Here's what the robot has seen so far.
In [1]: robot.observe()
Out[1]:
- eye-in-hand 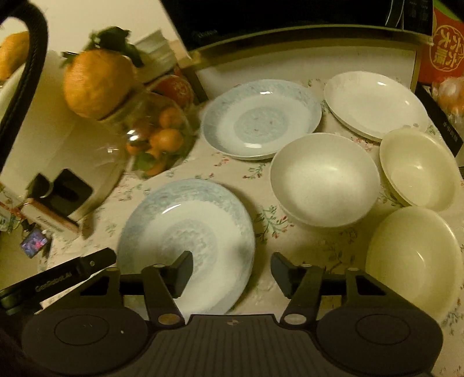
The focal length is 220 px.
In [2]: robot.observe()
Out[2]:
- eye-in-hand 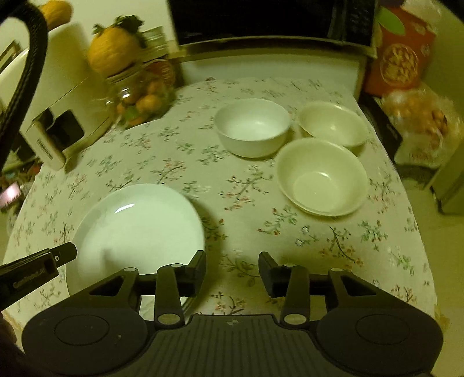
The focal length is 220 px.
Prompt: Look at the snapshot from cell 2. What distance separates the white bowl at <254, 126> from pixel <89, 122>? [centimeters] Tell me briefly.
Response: It comes to 34.6 centimeters.

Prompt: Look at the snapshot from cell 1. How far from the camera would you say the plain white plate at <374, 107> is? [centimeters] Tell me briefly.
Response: Roughly 30.8 centimeters.

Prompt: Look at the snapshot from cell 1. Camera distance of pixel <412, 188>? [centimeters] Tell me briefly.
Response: 22.5 centimeters or so.

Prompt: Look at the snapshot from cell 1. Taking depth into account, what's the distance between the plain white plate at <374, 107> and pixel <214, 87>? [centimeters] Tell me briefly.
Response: Around 31.9 centimeters.

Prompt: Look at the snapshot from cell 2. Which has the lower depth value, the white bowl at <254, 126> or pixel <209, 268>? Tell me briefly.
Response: Pixel <209, 268> is closer to the camera.

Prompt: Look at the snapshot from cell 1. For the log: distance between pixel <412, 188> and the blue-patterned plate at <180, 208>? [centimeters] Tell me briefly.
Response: Roughly 33.7 centimeters.

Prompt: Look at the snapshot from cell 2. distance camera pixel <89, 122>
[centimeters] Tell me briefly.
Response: 35.8 centimeters from the camera.

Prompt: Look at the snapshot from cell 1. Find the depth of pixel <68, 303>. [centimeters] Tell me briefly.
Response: Its depth is about 5.0 centimeters.

